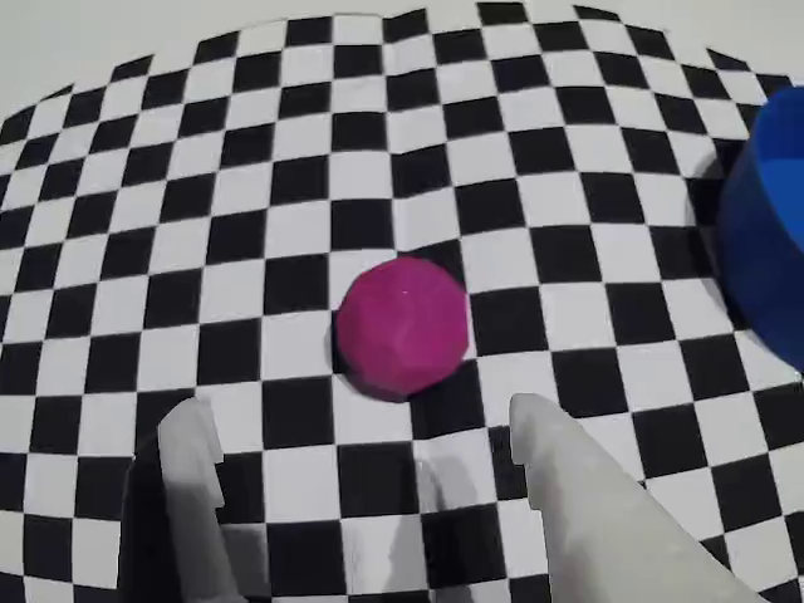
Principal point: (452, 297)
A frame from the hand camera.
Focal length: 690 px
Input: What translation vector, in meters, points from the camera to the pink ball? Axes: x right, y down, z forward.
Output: (-0.011, 0.007, 0.160)
